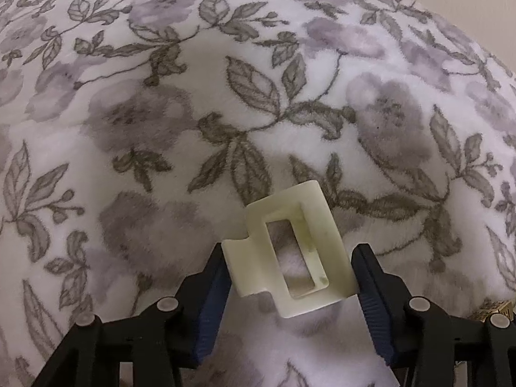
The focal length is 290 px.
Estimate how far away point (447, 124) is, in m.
0.189
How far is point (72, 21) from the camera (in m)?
0.174
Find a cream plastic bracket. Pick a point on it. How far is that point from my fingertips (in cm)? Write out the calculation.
Where the fingertips would meet: at (289, 252), depth ≈ 13.1 cm
Cream plastic bracket: at (253, 265), depth ≈ 9.9 cm
Ahead = object depth − fingertip depth = 9.9 − 13.1 = -3.2 cm
Right of the fingertips ≈ -1.3 cm
Down from the fingertips ≈ -0.3 cm
Distance = √(ahead² + right² + down²) = √((-3.2)² + (-1.3)² + (-0.3)²) = 3.5 cm
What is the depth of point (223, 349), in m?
0.113
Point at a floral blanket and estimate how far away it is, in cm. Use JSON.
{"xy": [142, 81], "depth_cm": 16.0}
